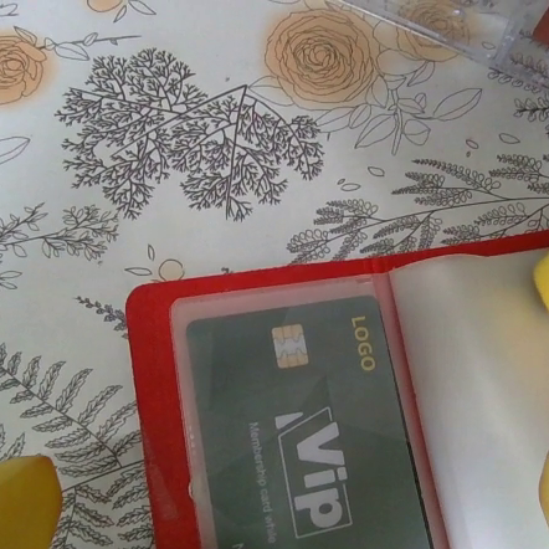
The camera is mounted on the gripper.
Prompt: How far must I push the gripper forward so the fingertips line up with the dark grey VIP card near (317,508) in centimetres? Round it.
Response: Approximately 2 cm.

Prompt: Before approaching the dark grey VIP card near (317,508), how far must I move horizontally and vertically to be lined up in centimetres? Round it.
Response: Right 1 cm, then down 3 cm.

